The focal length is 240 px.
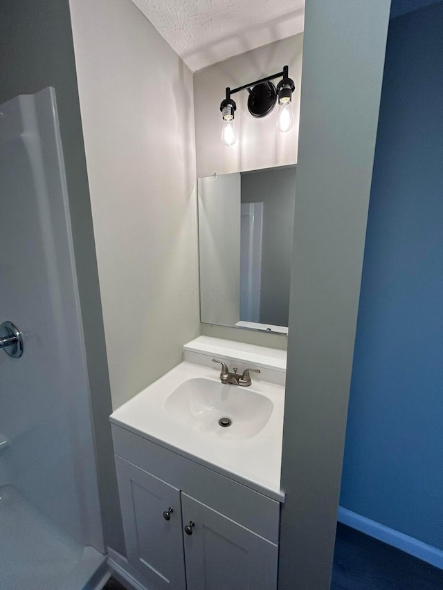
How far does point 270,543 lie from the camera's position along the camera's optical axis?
0.69m

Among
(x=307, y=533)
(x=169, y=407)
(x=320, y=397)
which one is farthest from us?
(x=169, y=407)

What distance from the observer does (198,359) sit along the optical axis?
130cm

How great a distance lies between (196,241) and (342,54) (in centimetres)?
102

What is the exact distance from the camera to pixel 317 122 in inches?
17.7

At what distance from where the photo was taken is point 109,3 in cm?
80

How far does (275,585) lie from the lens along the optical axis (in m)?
0.72

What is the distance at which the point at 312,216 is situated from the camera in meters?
0.48

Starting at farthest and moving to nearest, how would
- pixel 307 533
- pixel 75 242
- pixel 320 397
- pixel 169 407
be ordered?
pixel 169 407
pixel 75 242
pixel 307 533
pixel 320 397

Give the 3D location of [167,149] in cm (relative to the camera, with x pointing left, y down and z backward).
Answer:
(24, -66, -110)

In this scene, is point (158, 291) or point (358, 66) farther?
point (158, 291)

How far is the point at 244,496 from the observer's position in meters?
0.69

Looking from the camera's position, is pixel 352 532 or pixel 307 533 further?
pixel 352 532

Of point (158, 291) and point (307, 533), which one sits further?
point (158, 291)

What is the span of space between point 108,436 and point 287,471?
0.72m

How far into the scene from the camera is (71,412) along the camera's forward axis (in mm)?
1011

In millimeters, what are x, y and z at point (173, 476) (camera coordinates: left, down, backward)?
(165, 624, -824)

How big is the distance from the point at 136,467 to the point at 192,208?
121 cm

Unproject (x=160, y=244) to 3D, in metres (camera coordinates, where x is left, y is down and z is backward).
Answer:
(0.28, -0.23, -1.11)

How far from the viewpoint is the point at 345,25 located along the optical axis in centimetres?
41

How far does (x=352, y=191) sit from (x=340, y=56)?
0.23m

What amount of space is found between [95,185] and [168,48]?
31.2 inches

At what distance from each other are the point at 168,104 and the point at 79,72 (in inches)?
17.9
